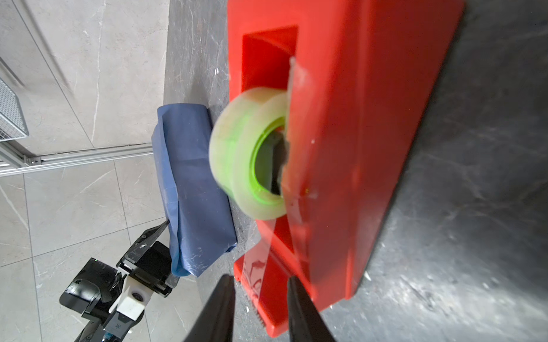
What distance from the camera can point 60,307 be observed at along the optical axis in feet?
1.895

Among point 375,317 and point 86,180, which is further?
point 86,180

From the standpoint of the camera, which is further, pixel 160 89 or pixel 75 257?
pixel 75 257

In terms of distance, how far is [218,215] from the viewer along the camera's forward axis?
0.279 meters

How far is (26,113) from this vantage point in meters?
0.476

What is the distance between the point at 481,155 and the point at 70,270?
96.7 centimetres

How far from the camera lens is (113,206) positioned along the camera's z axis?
718mm

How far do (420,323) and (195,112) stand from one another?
289 millimetres

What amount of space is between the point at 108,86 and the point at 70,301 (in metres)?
0.462

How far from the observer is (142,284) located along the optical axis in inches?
12.72

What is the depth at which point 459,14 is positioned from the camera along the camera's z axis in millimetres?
73

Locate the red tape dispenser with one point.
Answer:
(357,116)

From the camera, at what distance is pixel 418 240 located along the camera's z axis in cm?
10.3

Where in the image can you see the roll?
[246, 156]

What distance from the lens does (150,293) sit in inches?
12.48

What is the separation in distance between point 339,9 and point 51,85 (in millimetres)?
683

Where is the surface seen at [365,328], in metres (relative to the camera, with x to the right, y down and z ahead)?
(0.062, 0.099, 0.139)

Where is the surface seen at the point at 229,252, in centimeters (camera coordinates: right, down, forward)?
(-7.8, 13.2, 34.2)

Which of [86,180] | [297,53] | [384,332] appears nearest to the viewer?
[297,53]
